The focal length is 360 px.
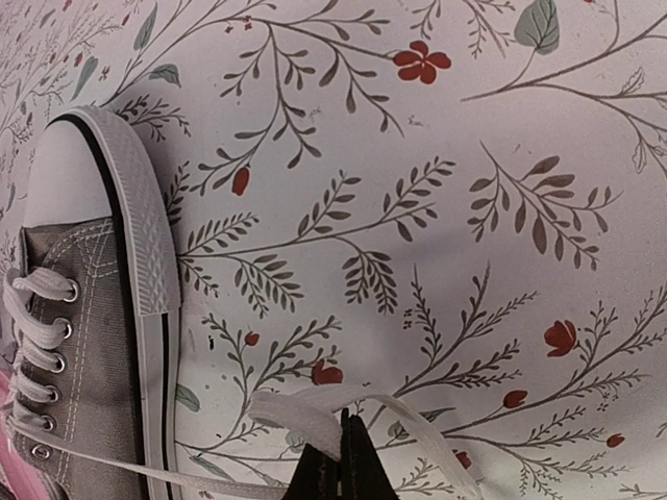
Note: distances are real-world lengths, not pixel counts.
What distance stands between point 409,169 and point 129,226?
0.102 meters

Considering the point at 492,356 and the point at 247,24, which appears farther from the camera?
the point at 247,24

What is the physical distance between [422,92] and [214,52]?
0.096 m

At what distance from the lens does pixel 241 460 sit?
0.132m

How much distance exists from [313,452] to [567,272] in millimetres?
91

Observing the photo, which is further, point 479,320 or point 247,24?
point 247,24

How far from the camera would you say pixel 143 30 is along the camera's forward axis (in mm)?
156

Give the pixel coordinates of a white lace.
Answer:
(287, 406)

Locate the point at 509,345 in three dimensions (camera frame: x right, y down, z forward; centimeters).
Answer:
(5.6, 3.1, 10.1)

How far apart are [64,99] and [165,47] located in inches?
4.12

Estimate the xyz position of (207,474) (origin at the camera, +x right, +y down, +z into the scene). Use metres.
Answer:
(-0.061, 0.108, 0.138)

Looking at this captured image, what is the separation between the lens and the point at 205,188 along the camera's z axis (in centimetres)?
13.7

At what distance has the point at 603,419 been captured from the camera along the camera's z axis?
8.9cm

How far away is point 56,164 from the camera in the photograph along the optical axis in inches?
4.43

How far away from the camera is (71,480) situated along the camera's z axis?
10.6 centimetres

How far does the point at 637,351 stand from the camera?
8.6 centimetres

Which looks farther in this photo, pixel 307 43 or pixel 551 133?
pixel 307 43

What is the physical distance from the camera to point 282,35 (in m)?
0.127
